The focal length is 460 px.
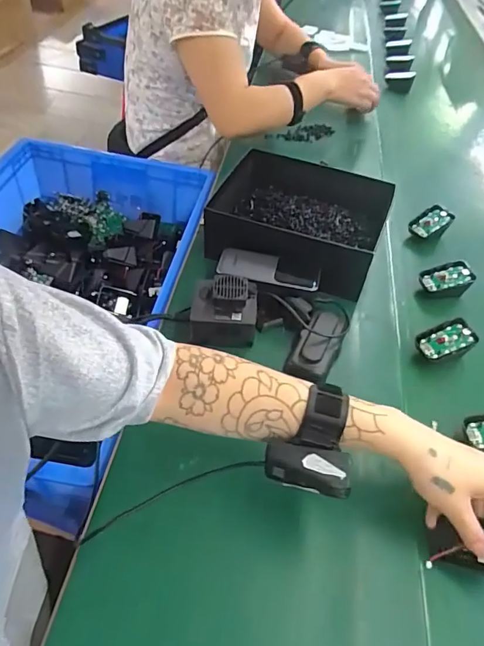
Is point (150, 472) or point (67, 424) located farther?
point (150, 472)

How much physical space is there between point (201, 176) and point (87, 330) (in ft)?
2.190

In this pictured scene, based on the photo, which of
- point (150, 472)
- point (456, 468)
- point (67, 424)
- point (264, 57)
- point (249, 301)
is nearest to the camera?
point (67, 424)

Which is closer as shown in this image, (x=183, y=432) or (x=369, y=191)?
(x=183, y=432)

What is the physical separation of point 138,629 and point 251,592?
9.4 centimetres

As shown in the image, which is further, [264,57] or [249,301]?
[264,57]

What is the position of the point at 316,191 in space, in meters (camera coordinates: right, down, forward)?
(0.117, -0.207, 0.728)

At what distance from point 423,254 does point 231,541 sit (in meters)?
0.544

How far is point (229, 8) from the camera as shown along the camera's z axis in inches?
31.03

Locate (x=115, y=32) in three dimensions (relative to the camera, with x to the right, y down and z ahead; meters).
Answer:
(-0.399, -0.917, 1.461)

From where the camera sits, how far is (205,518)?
1.381 feet

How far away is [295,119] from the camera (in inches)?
34.43

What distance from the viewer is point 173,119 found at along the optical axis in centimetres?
98.8

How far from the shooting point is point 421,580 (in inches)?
15.82

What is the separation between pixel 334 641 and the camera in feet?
1.217

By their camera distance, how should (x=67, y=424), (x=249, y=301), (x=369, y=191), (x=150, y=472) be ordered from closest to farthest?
1. (x=67, y=424)
2. (x=150, y=472)
3. (x=249, y=301)
4. (x=369, y=191)

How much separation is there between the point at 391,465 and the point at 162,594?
9.82 inches

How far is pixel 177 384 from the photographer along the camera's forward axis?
1.261ft

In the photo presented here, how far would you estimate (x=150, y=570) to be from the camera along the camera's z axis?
394mm

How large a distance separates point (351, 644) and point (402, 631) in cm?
4.5

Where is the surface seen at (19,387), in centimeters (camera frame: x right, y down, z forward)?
(-12.6, 3.7, 26.1)

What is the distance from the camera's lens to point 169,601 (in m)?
0.383

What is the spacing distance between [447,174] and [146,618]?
4.394ft
